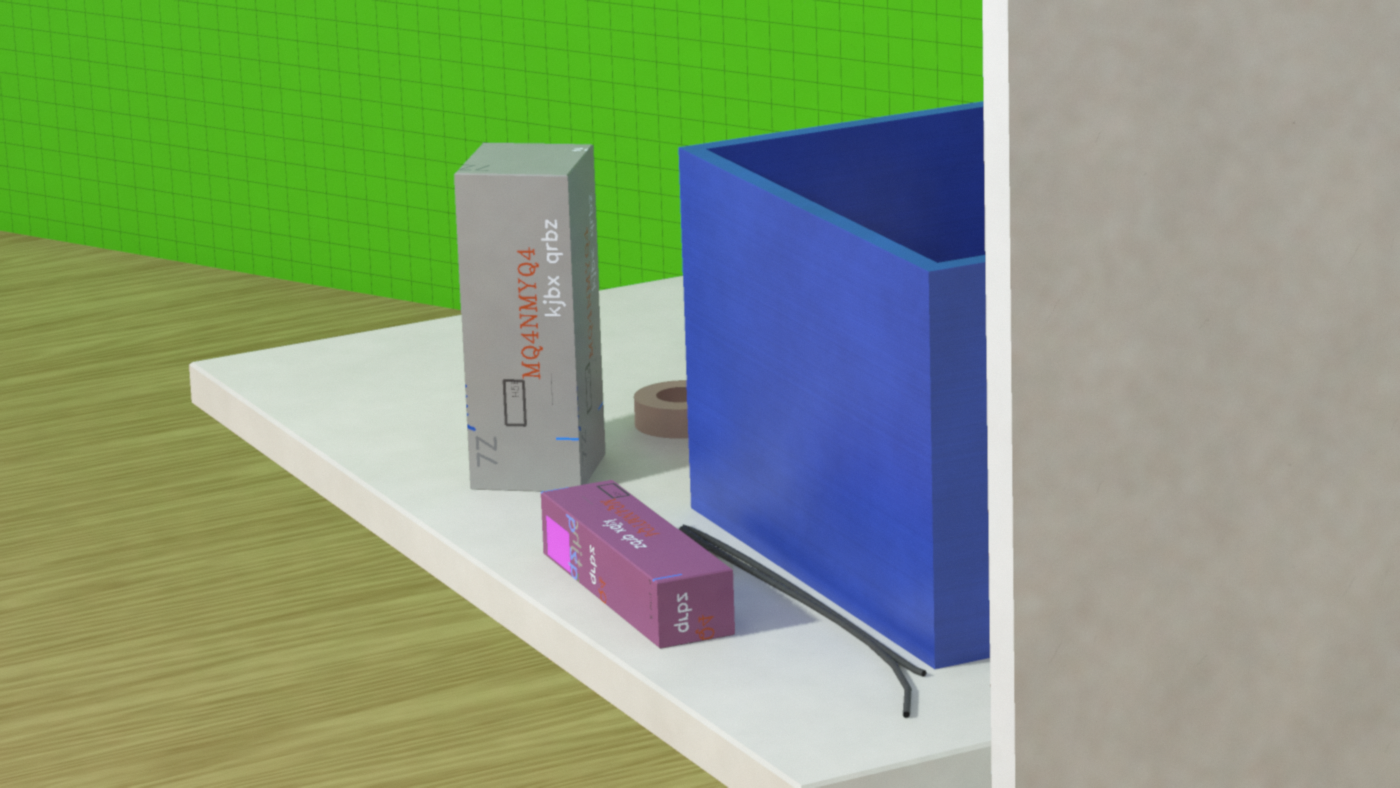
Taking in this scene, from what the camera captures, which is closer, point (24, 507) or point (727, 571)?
point (727, 571)

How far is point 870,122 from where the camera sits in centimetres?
250.0

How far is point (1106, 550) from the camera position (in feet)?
6.217

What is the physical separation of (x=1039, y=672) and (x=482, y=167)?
0.732 metres

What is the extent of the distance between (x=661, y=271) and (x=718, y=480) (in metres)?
2.950

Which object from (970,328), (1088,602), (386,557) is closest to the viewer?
(1088,602)

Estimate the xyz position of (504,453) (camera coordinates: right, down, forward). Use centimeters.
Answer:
(-11.7, 3.6, 255.9)

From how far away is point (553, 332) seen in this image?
2.529m

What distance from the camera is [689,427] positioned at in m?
2.509

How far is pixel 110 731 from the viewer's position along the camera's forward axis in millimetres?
4270

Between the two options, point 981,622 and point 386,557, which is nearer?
point 981,622

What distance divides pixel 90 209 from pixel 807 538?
3713 millimetres

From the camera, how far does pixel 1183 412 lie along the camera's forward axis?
189.5 cm

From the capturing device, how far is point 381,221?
18.603 ft

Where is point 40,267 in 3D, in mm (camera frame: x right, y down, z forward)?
(-909, -174, 5894)

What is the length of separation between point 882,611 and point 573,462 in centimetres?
30.5

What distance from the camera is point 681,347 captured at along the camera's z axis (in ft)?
9.294

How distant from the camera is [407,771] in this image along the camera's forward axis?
414.8cm

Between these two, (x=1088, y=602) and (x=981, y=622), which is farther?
(x=981, y=622)

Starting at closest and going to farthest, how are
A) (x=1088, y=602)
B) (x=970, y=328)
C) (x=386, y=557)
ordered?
1. (x=1088, y=602)
2. (x=970, y=328)
3. (x=386, y=557)

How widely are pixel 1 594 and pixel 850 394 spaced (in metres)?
2.506

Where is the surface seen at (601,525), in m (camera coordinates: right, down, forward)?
(-0.055, 0.073, 2.387)

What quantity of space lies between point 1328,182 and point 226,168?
4.016m
